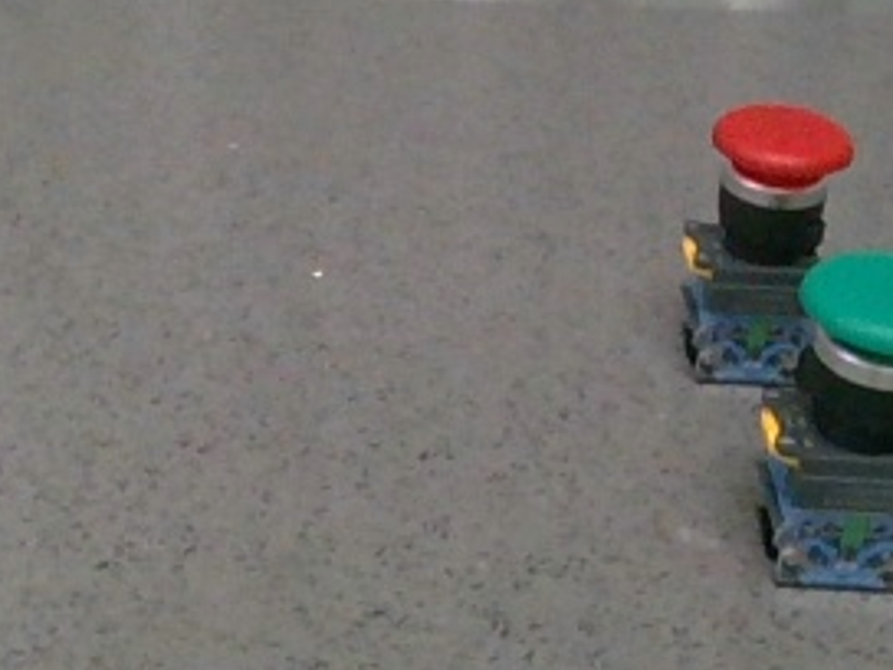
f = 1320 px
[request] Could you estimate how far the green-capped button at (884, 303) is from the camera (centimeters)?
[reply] 27.0 centimeters
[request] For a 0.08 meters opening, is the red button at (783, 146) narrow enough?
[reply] yes
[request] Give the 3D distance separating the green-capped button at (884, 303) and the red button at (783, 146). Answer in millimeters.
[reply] 89 millimeters
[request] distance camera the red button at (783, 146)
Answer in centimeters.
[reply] 35.1 centimeters
